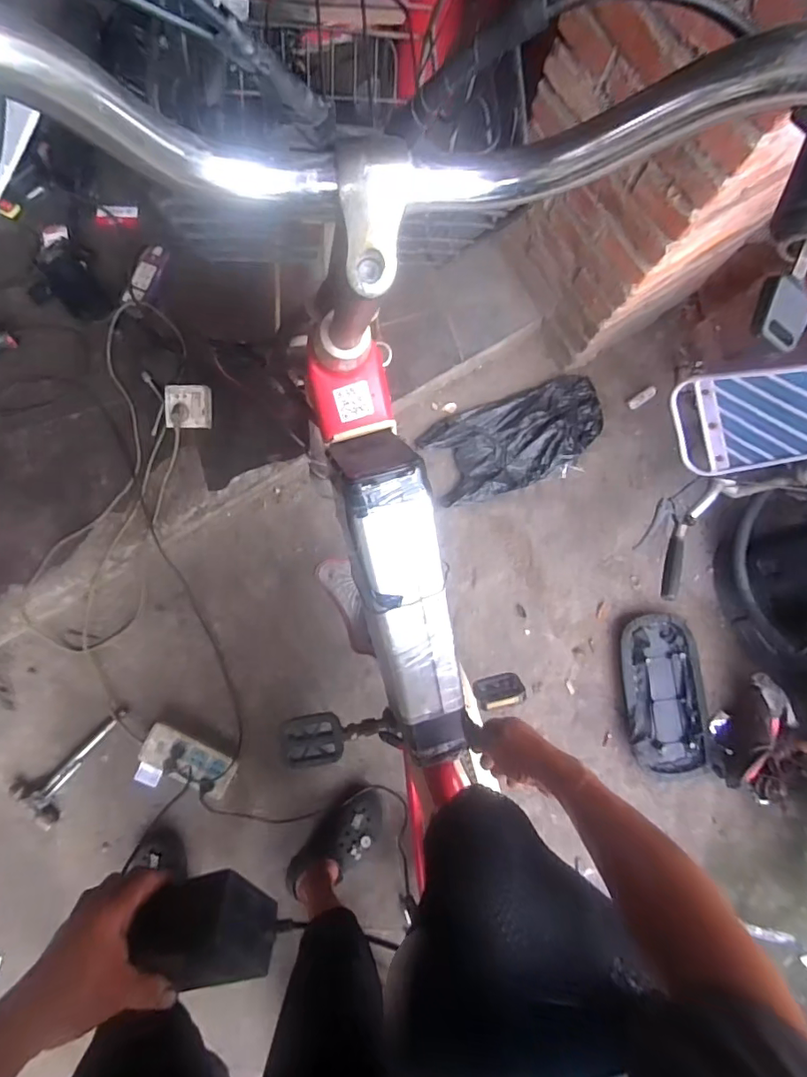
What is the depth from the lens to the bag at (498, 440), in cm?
117.6
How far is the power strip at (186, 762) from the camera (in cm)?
109.7
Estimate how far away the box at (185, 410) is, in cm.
111.4
